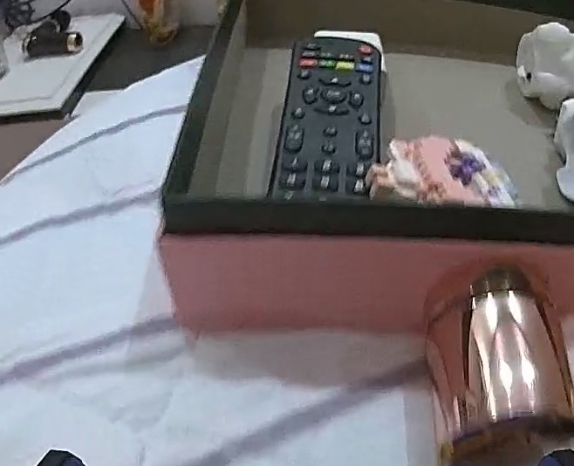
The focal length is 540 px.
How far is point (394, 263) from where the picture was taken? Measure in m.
about 0.161 m
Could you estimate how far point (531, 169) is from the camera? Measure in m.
about 0.248 m
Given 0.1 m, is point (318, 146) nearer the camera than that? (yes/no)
no
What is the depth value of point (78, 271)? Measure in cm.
about 20.5 cm
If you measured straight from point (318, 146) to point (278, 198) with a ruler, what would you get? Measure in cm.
about 7.4 cm
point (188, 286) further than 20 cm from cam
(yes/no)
no
